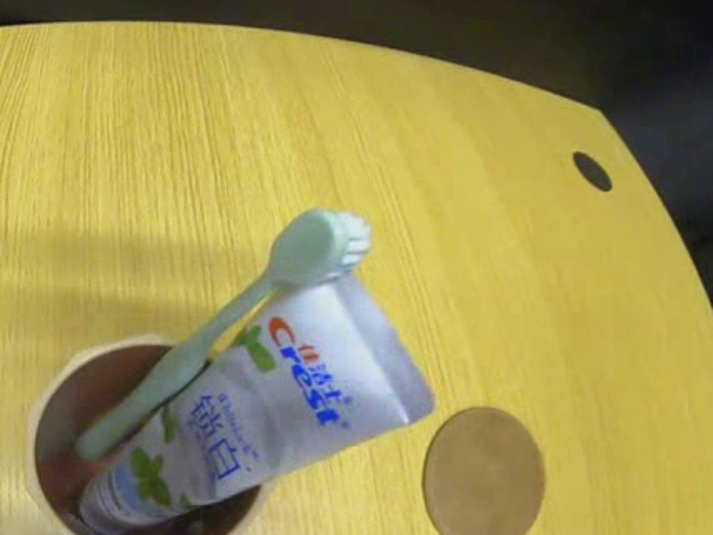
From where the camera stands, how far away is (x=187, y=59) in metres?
0.41

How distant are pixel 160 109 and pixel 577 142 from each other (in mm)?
469

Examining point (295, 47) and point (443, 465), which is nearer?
point (443, 465)

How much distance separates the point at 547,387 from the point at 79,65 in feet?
1.46

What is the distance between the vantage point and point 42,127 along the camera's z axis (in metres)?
0.31

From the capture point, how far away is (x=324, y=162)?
0.38m

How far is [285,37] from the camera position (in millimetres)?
477

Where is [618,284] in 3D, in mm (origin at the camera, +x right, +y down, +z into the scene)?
(255, 4, 468)

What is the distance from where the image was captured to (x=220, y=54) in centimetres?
42.6

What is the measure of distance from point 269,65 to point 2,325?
0.33 meters

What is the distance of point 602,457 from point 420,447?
171 millimetres

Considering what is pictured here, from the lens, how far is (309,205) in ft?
1.16

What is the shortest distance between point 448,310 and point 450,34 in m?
0.35

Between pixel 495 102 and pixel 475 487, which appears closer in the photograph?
pixel 475 487

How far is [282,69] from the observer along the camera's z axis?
0.44 metres

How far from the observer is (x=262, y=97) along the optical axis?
40.5 centimetres

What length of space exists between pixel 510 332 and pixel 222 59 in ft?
1.10

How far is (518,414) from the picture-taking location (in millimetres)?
335

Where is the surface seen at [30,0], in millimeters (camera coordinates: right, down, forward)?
(-232, -269, 331)

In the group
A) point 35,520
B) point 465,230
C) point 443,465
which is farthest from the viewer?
point 465,230

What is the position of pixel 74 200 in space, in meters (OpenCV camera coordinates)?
(-0.166, -0.052, 0.289)

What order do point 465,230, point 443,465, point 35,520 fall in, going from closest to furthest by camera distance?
point 35,520, point 443,465, point 465,230

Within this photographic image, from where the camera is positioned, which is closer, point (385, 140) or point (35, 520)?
point (35, 520)
